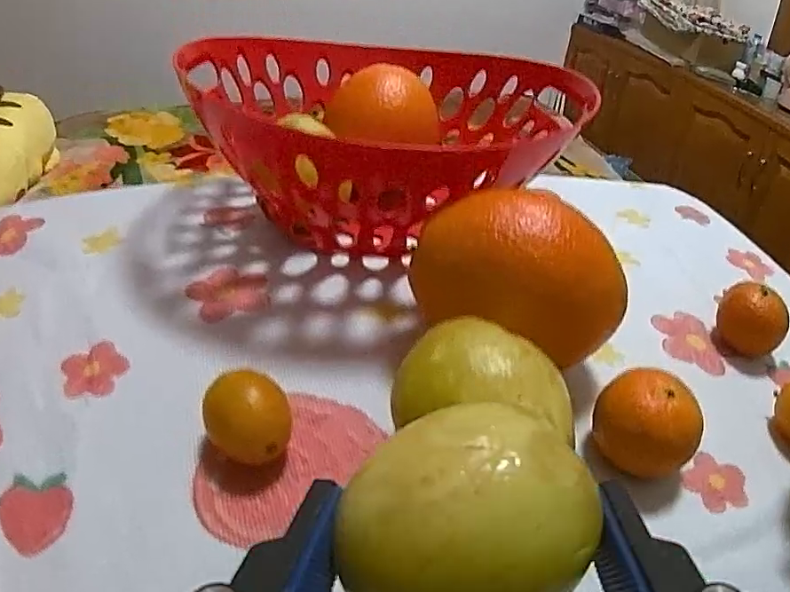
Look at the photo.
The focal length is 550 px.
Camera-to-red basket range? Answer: That's 24 centimetres.
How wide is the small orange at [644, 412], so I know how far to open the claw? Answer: Close to 4 centimetres.
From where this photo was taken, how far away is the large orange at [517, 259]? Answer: 20 centimetres from the camera.
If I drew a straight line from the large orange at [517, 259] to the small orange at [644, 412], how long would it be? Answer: Best guess: 8 centimetres.
